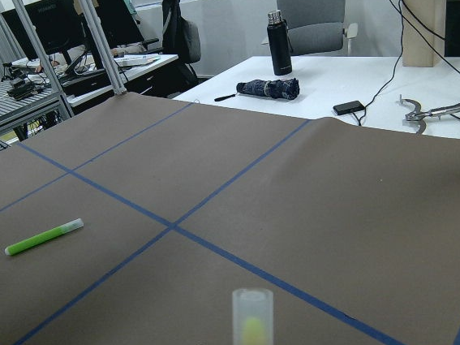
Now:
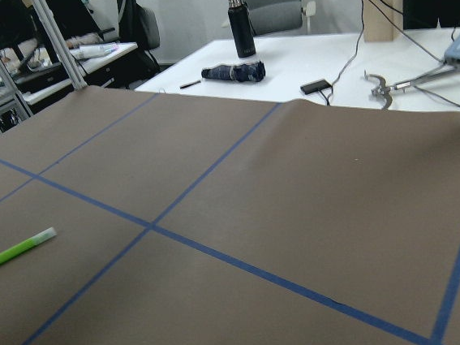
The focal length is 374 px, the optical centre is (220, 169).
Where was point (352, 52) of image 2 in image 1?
[389, 75]
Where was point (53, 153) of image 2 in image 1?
[89, 151]
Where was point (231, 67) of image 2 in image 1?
[266, 83]
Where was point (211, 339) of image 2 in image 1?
[219, 339]
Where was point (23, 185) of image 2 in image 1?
[58, 178]
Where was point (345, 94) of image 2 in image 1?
[378, 117]
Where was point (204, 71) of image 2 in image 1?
[239, 84]
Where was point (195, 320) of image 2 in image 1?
[205, 319]
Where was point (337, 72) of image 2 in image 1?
[372, 95]
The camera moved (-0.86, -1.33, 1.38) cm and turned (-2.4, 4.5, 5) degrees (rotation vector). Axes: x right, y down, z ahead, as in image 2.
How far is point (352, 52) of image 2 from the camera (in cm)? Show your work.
Same point in image 1: (389, 75)
Lens distortion: small
Corrected for the turn = (389, 75) rotated by (2.4, -4.5, -5) degrees = (347, 48)
Disparity in x = 347 - 352 = -5 px, too small to triangulate
Depth ~ 117.8 cm
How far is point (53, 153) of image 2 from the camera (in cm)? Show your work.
Same point in image 1: (89, 151)
Lens distortion: small
Corrected for the turn = (89, 151) rotated by (2.4, -4.5, -5) degrees = (53, 148)
Disparity in y = 148 - 153 = -5 px, too small to triangulate
Depth ~ 92.2 cm
